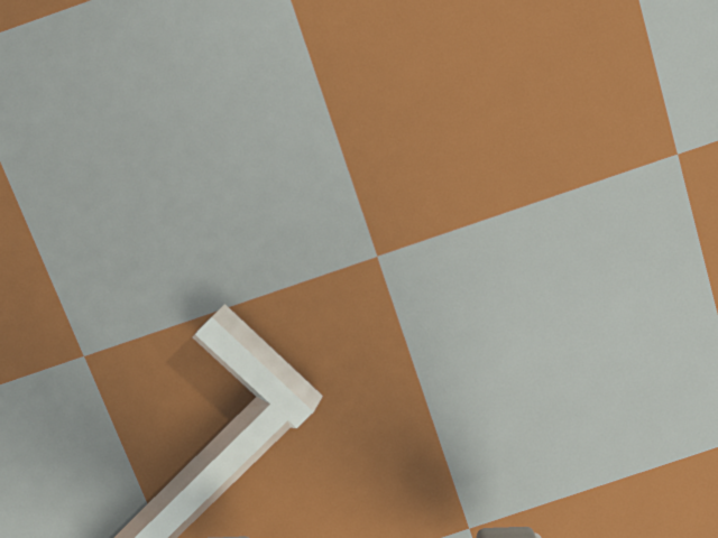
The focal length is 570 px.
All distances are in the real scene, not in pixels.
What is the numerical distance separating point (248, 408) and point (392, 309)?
0.031 meters

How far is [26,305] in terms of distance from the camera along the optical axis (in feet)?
0.332

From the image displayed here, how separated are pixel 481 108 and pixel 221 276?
0.054 meters

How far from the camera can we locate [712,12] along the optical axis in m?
0.097

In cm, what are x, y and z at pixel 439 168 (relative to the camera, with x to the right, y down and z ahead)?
(1.4, -1.7, 10.0)

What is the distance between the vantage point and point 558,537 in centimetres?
11.1

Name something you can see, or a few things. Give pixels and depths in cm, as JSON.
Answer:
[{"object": "hex key", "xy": [240, 436], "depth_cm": 9.8}]

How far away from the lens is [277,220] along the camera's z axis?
0.329 ft

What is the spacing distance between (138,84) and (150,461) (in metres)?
0.067

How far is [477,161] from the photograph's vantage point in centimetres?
10.0

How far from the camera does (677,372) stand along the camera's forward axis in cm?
10.6

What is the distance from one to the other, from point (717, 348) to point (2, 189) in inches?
5.15

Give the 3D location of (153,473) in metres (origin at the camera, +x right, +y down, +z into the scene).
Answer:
(-0.038, 0.038, 0.106)

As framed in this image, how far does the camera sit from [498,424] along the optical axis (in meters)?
0.107

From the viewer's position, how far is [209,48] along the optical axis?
0.096 m
